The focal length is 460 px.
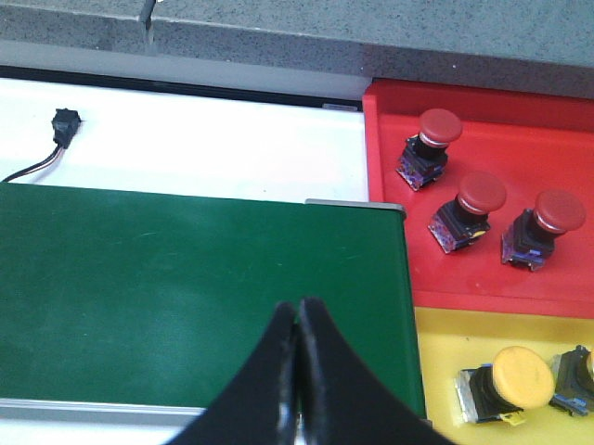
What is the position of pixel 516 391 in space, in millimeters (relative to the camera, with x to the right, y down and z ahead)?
(135, 109, 279)

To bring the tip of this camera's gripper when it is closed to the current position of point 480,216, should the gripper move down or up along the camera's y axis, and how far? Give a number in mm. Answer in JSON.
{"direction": "up", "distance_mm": 28}

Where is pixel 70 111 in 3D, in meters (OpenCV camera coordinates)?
(-0.219, -0.098, 0.450)

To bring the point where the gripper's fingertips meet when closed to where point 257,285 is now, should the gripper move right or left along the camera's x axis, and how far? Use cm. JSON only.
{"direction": "left", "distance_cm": 2.8}

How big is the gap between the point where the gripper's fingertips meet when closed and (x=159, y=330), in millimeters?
199

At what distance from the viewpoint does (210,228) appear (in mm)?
331

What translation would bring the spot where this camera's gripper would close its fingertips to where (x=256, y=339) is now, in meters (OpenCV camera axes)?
(-0.027, 0.050, 0.176)

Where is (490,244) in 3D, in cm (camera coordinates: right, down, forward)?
(18.0, 3.0, 42.2)

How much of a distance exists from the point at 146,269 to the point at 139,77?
0.263 m

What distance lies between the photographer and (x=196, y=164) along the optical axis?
0.447 metres

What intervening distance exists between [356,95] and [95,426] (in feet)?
1.268

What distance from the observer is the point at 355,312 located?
30.8cm

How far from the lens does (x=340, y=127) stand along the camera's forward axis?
492 mm

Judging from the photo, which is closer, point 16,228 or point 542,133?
point 16,228

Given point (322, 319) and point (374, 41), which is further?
point (374, 41)

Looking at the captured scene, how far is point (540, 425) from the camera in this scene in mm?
341

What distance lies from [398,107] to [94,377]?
1.253 ft

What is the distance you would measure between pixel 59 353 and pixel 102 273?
54 millimetres

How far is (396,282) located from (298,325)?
0.238 meters

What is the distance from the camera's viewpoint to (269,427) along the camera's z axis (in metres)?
0.063

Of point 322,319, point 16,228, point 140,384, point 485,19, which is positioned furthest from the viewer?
point 485,19

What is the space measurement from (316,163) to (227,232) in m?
0.162

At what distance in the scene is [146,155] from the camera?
0.448m

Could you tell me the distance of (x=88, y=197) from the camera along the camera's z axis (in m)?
0.334

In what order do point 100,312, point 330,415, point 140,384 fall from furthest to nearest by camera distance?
point 100,312 > point 140,384 > point 330,415

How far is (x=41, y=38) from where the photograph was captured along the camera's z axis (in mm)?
431

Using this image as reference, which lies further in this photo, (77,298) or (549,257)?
(549,257)
